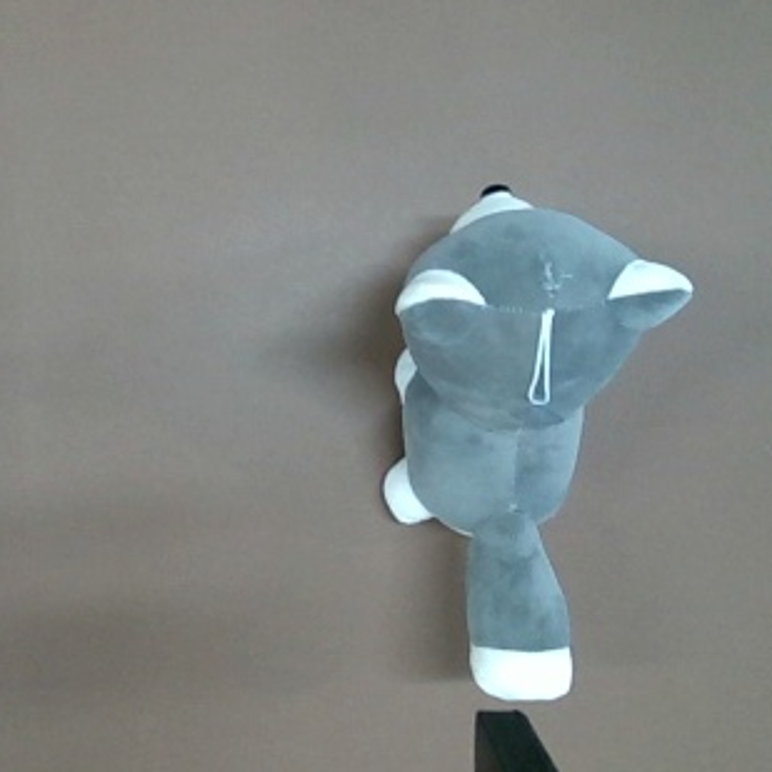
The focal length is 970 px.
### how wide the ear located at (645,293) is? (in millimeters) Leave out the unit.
34

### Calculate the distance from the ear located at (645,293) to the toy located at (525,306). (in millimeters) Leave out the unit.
56

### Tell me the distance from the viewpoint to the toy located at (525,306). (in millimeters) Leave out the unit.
453

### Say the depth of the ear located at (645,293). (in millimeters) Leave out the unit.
452

